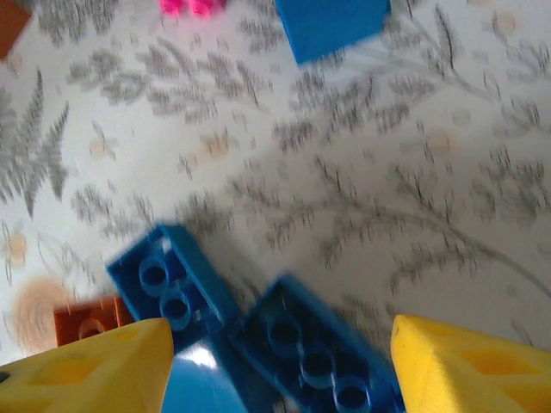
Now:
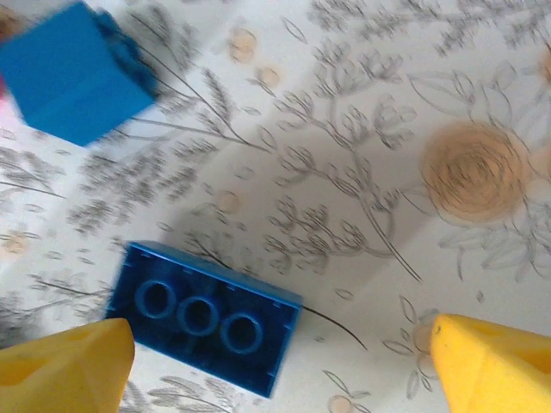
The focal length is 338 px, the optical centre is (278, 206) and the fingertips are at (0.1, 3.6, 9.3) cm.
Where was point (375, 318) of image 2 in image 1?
out of view
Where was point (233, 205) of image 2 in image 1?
[444, 145]
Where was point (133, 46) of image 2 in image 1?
out of view
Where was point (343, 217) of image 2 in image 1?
out of view
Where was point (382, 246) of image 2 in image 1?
out of view
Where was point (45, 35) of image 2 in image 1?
out of view
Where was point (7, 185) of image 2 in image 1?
[215, 92]
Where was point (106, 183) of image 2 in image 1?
[315, 105]
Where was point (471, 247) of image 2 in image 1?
out of view
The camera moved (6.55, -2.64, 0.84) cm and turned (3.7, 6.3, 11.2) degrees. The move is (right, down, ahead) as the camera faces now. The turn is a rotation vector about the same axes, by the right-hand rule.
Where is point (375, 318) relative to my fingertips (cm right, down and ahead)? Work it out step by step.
Match in image 1: out of view, so can't triangulate
Depth by eye ~ 12.7 cm
Right of the camera = (x - centre x) * depth / focal length = (375 - 278) * 12.7 / 338 = 3.6 cm
Down from the camera = (y - centre y) * depth / focal length = (318 - 206) * 12.7 / 338 = 4.2 cm
From the fingertips = (right, down, depth) - fingertips = (3.6, 4.2, 12.7) - (0.1, 3.6, 9.3) = (3.5, 0.6, 3.4) cm
Between the fingers? no
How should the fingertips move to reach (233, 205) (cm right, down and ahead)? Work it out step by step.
Match in image 1: (444, 145)
Lens distortion: small
Corrected for the turn = (444, 145) rotated by (-3.7, -6.3, -11.2) degrees = (387, 144)
Shift in x = 387 - 233 = 154 px
Pixels from centre = 387 - 278 = 109 px
Depth = (focal length * move right - pixels from centre * move ahead) / shift = (338 * 6.55 - 109 * 0.84) / 154 = (2213.9 - 91.56) / 154 = 2122.34 / 154 = 13.8 cm
Right of the camera = (x - centre x) * depth / focal length = (233 - 278) * 13.8 / 338 = -1.8 cm
Down from the camera = (y - centre y) * depth / focal length = (205 - 206) * 13.8 / 338 = 0.0 cm
From the fingertips = (right, down, depth) - fingertips = (-1.8, 0.0, 13.8) - (0.1, 3.6, 9.3) = (-1.9, -3.6, 4.5) cm
Between the fingers? no
